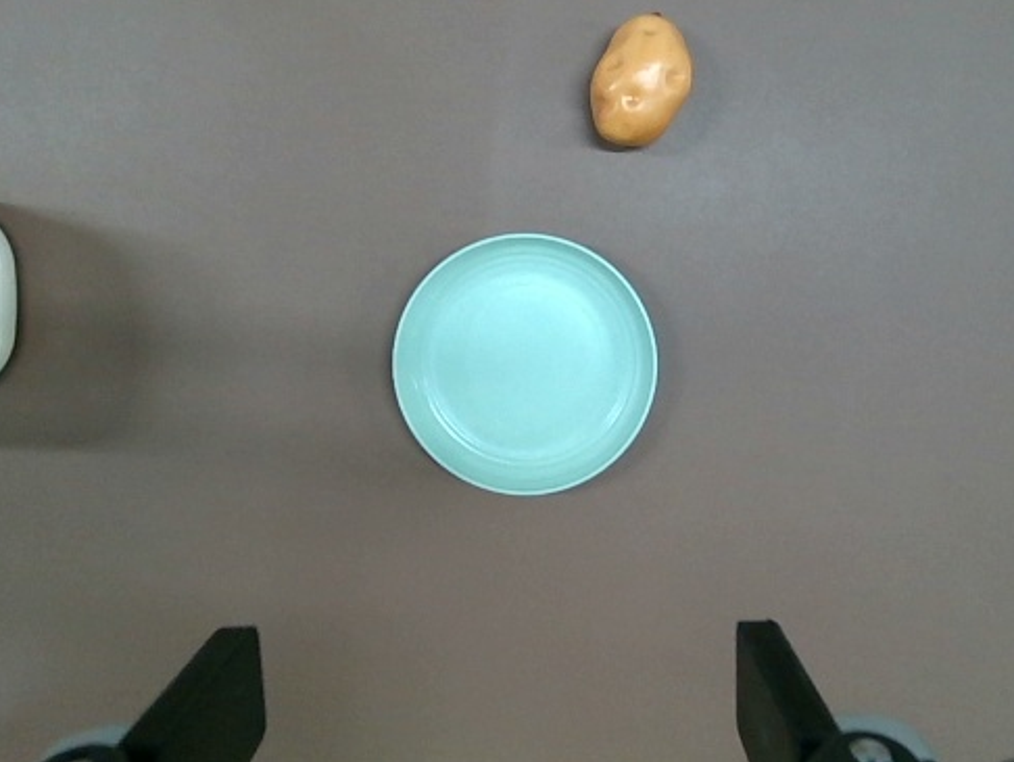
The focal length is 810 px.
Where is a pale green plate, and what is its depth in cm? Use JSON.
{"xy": [522, 358], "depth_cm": 61.5}
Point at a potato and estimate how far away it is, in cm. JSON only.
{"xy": [643, 72], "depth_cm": 55.0}
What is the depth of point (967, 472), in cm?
63.5
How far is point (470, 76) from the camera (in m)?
0.60
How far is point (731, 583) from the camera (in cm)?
64.6
